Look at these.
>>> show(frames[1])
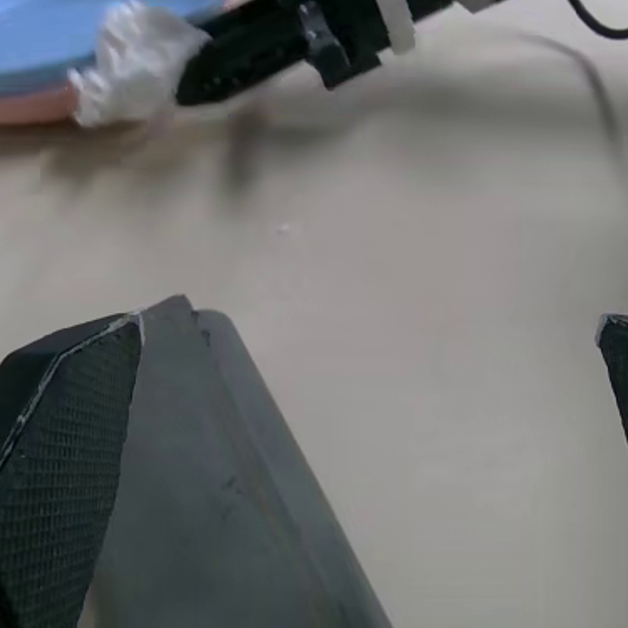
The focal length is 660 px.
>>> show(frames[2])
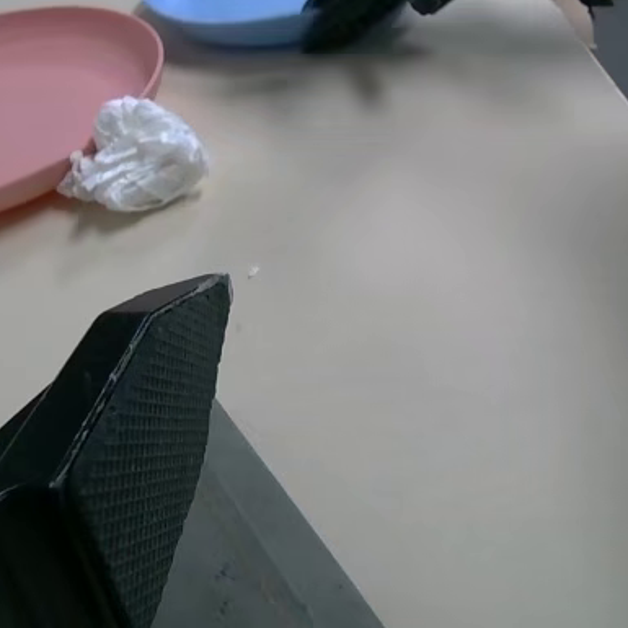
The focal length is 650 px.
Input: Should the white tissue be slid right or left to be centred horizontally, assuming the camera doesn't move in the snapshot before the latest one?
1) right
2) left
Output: 1
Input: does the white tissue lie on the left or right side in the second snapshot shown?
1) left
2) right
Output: 1
